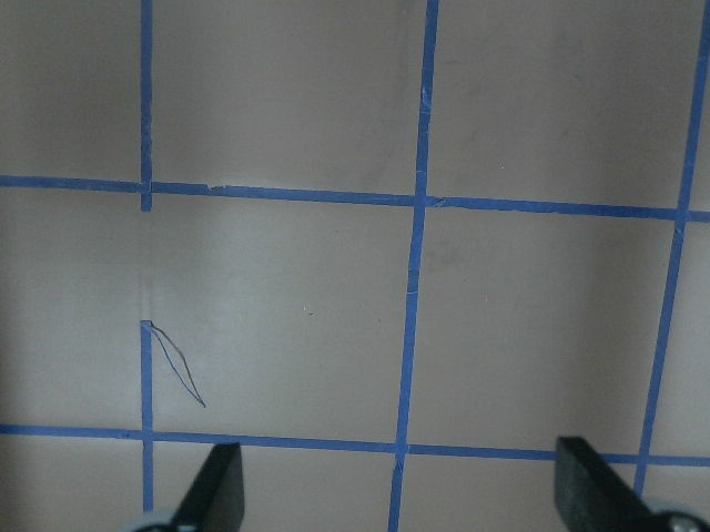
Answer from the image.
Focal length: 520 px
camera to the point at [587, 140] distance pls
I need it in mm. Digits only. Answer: 457
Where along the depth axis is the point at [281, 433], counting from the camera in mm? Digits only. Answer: 502
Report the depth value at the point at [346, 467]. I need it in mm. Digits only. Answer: 508
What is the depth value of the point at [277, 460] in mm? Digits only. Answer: 507
